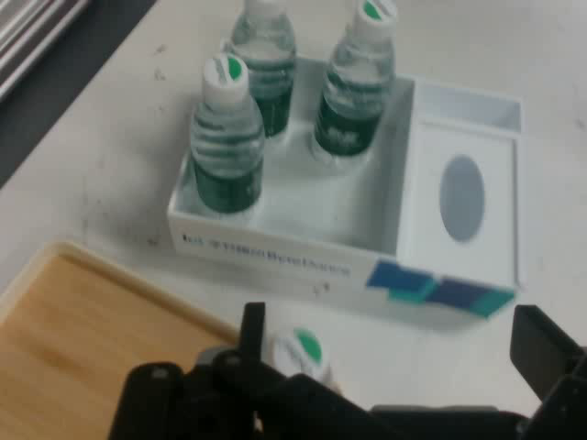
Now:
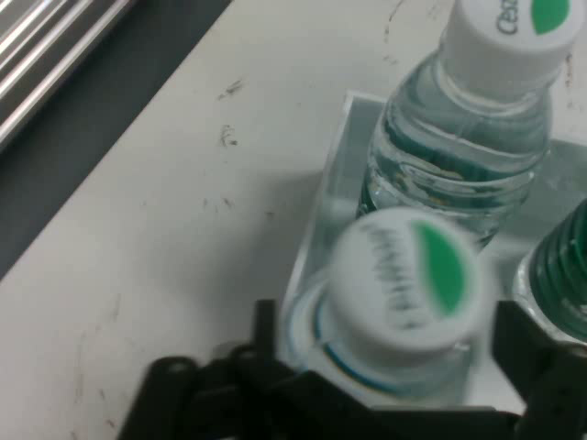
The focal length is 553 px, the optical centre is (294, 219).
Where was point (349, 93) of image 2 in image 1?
[222, 40]
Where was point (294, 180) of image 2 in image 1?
[199, 97]
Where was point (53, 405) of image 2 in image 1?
[71, 208]
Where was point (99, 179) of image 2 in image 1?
[84, 98]
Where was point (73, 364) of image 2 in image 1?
[80, 189]
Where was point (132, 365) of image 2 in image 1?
[114, 188]
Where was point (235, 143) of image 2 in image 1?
[164, 78]
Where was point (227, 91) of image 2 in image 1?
[157, 50]
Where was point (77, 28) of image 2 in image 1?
[52, 21]
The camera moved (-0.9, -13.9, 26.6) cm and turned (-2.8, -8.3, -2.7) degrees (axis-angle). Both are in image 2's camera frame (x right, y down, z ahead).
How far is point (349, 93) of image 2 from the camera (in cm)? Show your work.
Same point in image 1: (222, 40)
Lens distortion: small
Without the rotation = (222, 40) rotated by (2.8, 8.3, 2.7) degrees = (311, 10)
Parallax in y = 10 - 93 = -83 px
Pixels from centre = 10 - 219 = -209 px
Depth = (focal length × move down - pixels from centre × move ahead) / parallax = (553 × (-13.9) - (-209) × 26.6) / (-83) = (-7686.7 - (-5559.4)) / (-83) = -2127.3 / (-83) = 25.6 cm
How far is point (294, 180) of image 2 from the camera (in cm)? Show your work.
Same point in image 1: (199, 97)
Lens distortion: small
Without the rotation = (199, 97) rotated by (2.8, 8.3, 2.7) degrees = (286, 68)
Parallax in y = 68 - 180 = -112 px
Pixels from centre = 68 - 219 = -151 px
Depth = (focal length × move down - pixels from centre × move ahead) / parallax = (553 × (-13.9) - (-151) × 26.6) / (-112) = (-7686.7 - (-4016.6)) / (-112) = -3670.1 / (-112) = 32.8 cm
